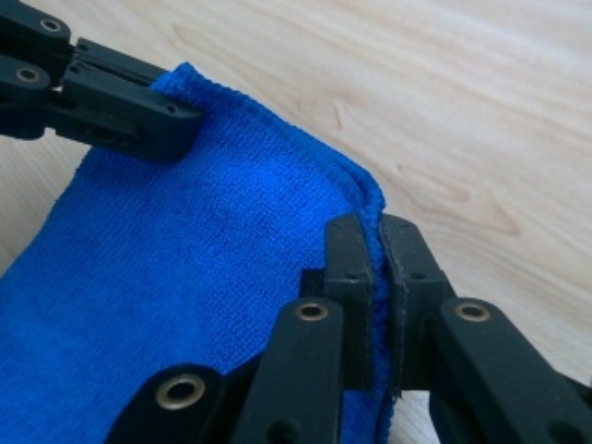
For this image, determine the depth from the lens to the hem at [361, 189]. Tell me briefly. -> 0.109 m from the camera.
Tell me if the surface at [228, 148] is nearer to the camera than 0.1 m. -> No.
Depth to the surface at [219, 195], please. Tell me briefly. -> Approximately 0.131 m.
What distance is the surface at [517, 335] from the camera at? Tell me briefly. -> Depth: 0.060 m.
